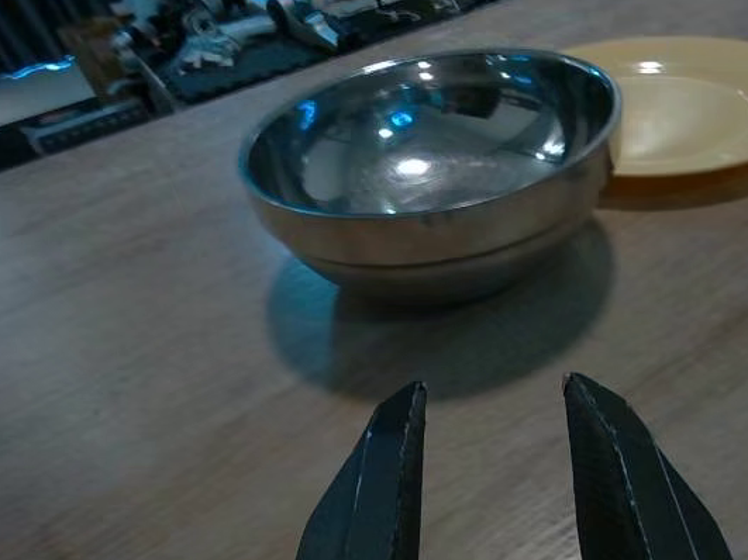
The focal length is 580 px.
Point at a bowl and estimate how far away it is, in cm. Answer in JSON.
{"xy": [433, 163], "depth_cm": 28.1}
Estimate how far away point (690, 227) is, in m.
0.25
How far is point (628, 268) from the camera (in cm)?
23.7
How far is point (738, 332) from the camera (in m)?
0.20
